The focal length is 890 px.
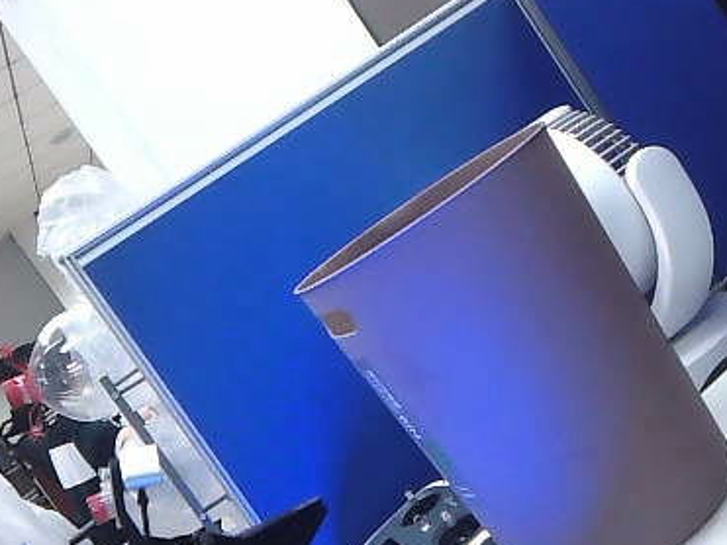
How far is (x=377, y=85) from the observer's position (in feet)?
3.175

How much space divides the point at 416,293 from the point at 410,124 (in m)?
0.490

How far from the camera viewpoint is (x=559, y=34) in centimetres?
103.6

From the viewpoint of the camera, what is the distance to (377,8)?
2.243 metres

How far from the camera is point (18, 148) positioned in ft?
18.220

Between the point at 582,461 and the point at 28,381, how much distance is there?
60.03 inches

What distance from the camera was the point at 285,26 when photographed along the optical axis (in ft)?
6.990

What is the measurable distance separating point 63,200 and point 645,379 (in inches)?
69.31

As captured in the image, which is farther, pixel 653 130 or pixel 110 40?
pixel 110 40

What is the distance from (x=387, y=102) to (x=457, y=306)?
497 millimetres

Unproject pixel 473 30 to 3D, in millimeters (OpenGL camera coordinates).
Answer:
(123, 272, -1017)

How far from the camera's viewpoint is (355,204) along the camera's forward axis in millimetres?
942

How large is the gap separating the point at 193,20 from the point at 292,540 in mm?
1757

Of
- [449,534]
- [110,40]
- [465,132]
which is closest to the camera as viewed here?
[449,534]

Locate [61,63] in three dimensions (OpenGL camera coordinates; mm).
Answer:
(-737, 510, -2152)

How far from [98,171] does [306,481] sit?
4.746 ft

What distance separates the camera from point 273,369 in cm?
88.9

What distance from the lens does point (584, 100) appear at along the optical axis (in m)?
1.052

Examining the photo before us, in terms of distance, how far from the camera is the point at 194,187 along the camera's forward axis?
2.898ft

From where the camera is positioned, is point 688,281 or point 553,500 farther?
point 688,281

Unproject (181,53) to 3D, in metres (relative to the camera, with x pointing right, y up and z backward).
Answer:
(-0.429, 0.514, -2.085)

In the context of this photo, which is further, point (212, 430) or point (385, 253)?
point (212, 430)

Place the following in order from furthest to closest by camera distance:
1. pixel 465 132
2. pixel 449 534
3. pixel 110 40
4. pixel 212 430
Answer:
pixel 110 40
pixel 465 132
pixel 212 430
pixel 449 534
